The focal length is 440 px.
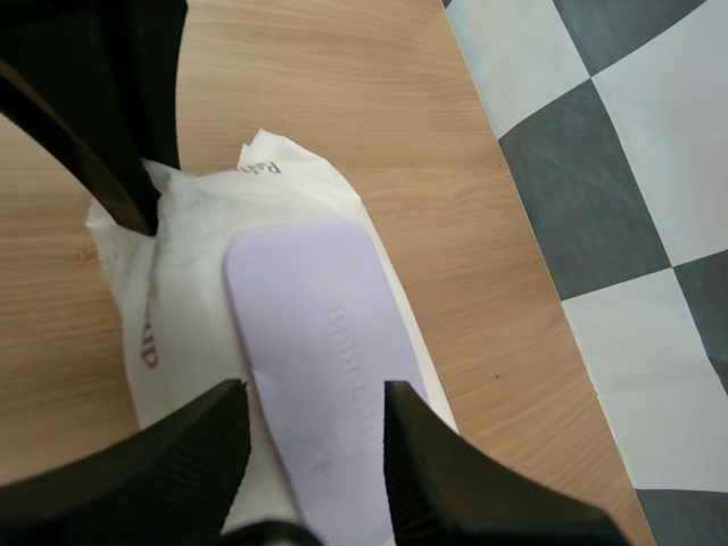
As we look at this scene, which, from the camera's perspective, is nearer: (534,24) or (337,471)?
(337,471)

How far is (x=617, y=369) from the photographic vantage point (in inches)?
13.26

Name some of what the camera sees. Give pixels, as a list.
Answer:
- lid [306, 331]

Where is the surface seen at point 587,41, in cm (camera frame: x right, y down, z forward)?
(16.5, -17.6, 32.5)

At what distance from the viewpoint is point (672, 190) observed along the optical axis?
295 mm

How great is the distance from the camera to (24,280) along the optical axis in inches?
7.21

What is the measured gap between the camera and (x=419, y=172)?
1.055 ft

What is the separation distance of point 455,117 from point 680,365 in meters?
0.250

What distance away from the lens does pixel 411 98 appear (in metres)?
0.343

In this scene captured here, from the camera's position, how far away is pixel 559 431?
0.312 meters

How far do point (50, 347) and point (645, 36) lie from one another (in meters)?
0.391

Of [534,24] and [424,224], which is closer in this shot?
[424,224]

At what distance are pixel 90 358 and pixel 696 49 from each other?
38.1cm

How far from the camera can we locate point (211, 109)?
25.1cm

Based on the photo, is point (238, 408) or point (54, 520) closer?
point (54, 520)

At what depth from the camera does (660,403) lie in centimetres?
31.7

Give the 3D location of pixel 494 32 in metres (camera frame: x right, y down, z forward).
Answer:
(0.111, -0.213, 0.380)

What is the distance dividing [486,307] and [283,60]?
21.7 cm
